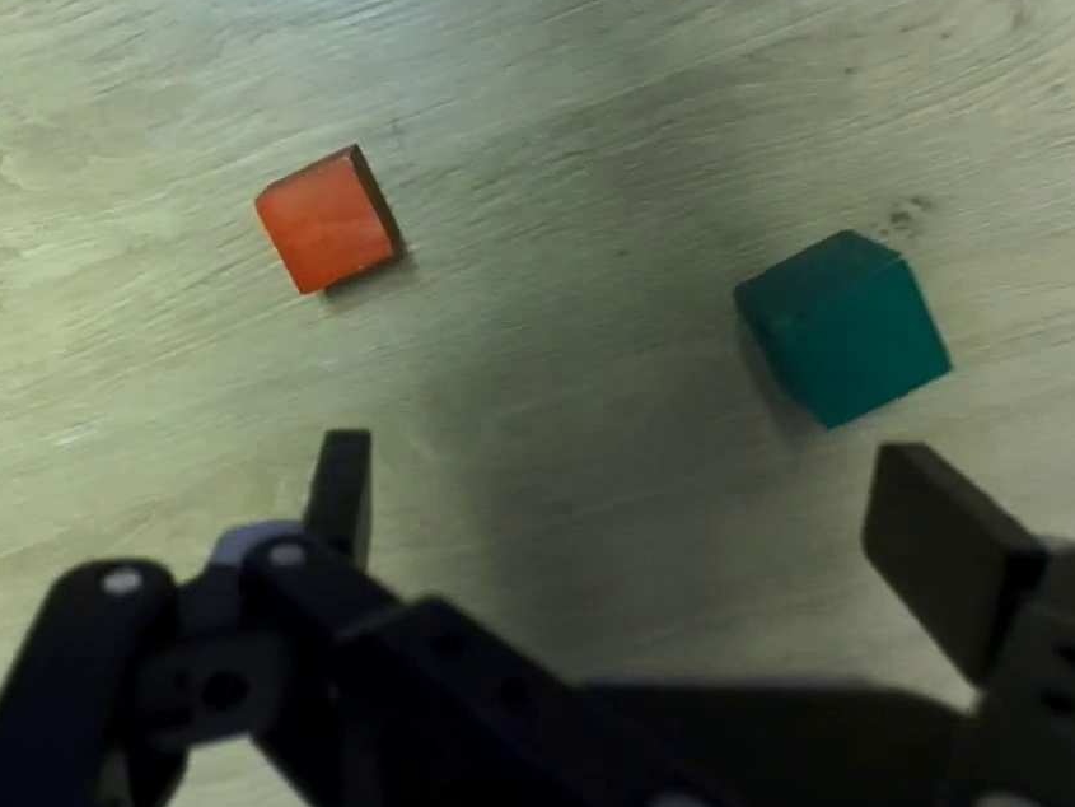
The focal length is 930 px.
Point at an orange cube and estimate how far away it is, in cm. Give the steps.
Location: (321, 208)
Opposite edges: (276, 247), (382, 196)
Span in pixels = sqrt((382 - 276)^2 + (247 - 196)^2) = 118 px
Actual span ≈ 4.2 cm
Depth = focal length * actual span / span in pixels = 930 * 4.2 / 118 = 33.1 cm
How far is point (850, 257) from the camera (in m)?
0.34
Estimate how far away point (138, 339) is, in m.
0.38
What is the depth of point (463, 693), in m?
0.09
